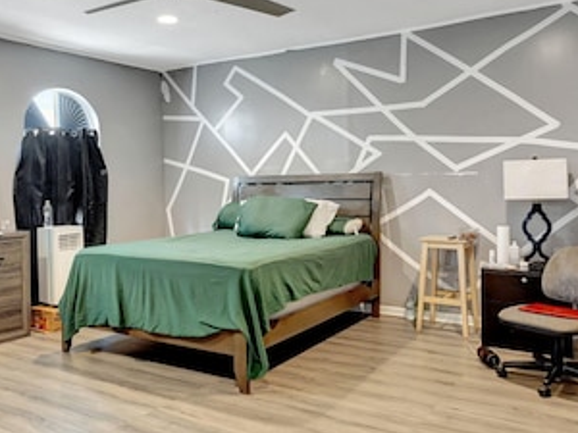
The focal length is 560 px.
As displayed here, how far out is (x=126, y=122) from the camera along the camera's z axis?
6.05 m

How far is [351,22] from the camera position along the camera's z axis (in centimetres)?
470

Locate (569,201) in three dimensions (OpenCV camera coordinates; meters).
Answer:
(2.12, -0.13, 4.50)

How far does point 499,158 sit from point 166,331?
298cm

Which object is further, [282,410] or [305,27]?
[305,27]

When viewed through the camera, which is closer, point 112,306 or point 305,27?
point 112,306

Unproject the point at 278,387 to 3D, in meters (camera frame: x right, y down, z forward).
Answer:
(-0.08, 1.02, 3.45)

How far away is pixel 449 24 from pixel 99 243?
3901 millimetres

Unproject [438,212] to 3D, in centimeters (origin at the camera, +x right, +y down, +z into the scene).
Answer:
(127, -5, 500)

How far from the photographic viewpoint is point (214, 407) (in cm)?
315

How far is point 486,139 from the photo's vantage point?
4.76 metres

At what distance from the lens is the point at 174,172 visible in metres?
6.45

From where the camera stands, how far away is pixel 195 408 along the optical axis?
3.12 m

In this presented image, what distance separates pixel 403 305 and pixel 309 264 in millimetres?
1514

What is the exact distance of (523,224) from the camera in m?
4.62

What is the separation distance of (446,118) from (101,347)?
340 cm

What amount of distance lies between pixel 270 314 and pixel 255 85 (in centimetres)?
303

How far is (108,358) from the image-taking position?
3.98 m

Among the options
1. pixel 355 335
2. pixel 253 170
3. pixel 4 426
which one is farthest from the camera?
pixel 253 170

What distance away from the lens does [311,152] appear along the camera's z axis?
5598 millimetres

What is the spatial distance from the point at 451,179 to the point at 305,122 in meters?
1.53

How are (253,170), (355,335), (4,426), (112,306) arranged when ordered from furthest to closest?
1. (253,170)
2. (355,335)
3. (112,306)
4. (4,426)
